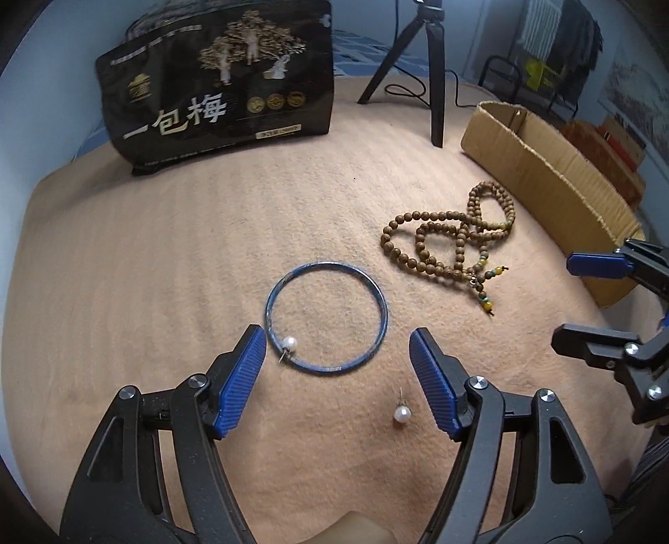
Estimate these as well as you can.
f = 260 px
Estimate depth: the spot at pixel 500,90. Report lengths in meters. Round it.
It's 1.54 meters away.
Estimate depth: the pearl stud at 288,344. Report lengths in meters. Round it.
It's 0.13 meters away.
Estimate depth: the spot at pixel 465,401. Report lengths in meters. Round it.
It's 0.07 meters away.
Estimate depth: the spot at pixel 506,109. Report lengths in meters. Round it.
It's 0.24 meters away.
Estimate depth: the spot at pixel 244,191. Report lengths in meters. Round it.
It's 0.19 meters away.
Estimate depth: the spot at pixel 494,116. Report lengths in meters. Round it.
It's 0.24 meters away.
